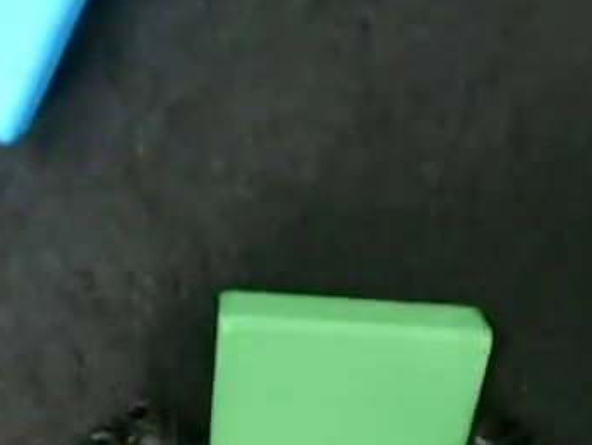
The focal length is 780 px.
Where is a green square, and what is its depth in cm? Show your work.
Pixel: (344, 396)
Opposite edges: (214, 410), (469, 426)
Size in pixels = √((469 − 214)² + (426 − 410)²) = 256 px
Actual size ≈ 3.6 cm
Depth = focal length × actual size / size in pixels = 780 × 3.6 / 256 = 11.0 cm
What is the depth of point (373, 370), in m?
0.107
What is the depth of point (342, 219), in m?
0.101
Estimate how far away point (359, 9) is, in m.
0.089
